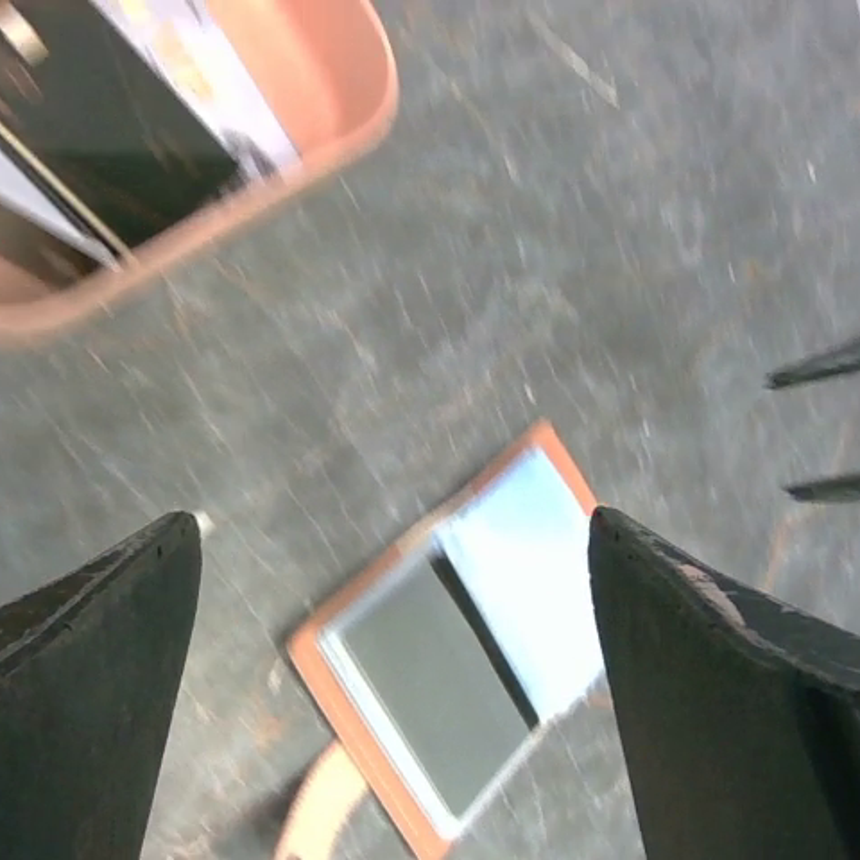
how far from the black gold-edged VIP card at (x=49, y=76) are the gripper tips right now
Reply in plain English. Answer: The distance separating the black gold-edged VIP card at (x=49, y=76) from the fingertips is 18.9 cm.
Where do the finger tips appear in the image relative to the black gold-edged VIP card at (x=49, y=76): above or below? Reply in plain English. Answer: The finger tips appear below the black gold-edged VIP card at (x=49, y=76) in the image.
